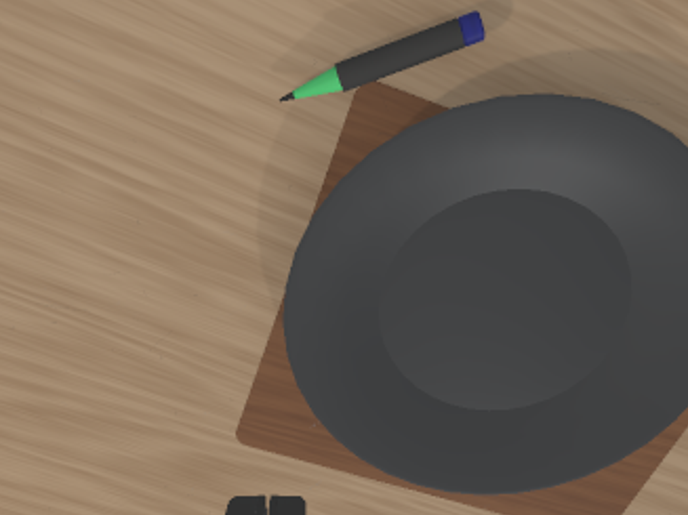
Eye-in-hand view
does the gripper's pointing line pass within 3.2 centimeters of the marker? No
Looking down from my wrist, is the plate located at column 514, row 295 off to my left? No
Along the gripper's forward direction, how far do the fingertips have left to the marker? The fingertips would draw level with the marker after a forward move of 26 centimeters.
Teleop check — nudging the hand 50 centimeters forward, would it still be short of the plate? No
